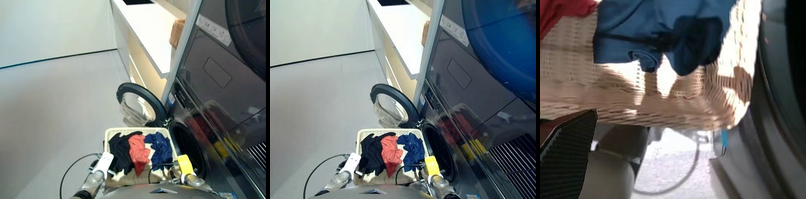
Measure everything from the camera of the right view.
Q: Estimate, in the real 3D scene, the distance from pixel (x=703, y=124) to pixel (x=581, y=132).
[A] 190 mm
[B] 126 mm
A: [A] 190 mm
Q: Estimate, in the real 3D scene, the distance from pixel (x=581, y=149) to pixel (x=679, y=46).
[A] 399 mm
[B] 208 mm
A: [B] 208 mm
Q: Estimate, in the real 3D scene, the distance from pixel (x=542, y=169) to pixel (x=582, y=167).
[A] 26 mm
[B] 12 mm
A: [A] 26 mm
